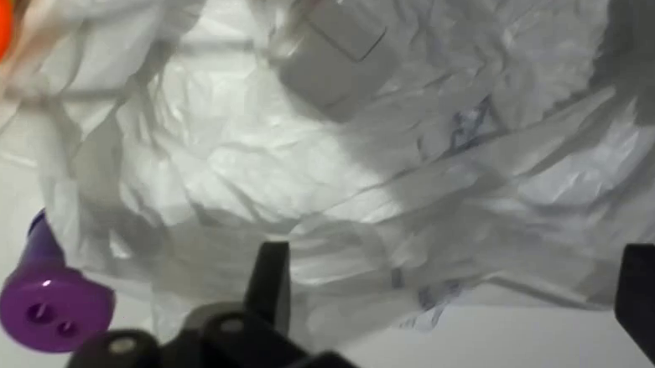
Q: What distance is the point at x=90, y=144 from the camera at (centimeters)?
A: Relative to the camera, the point at x=90, y=144 sits at a depth of 22.3 cm.
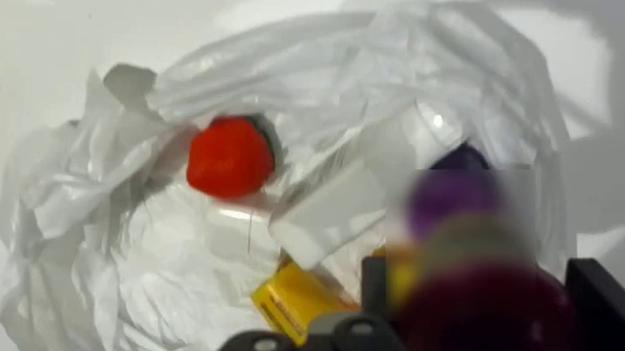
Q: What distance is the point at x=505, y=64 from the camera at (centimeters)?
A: Relative to the camera, the point at x=505, y=64 sits at a depth of 26.6 cm.
